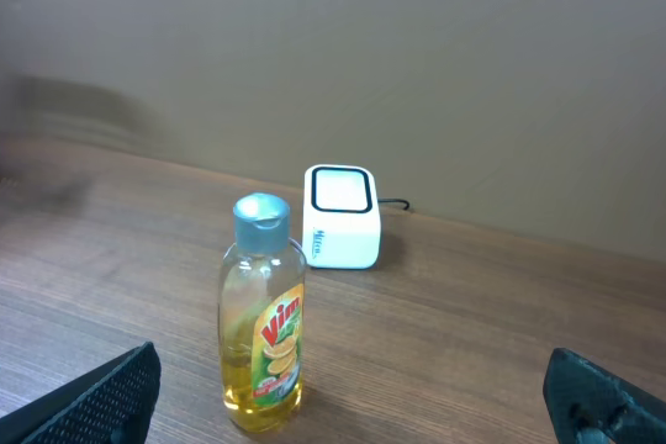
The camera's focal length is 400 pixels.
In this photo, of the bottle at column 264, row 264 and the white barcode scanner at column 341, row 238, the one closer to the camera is the bottle.
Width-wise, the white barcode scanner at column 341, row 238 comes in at 87 mm.
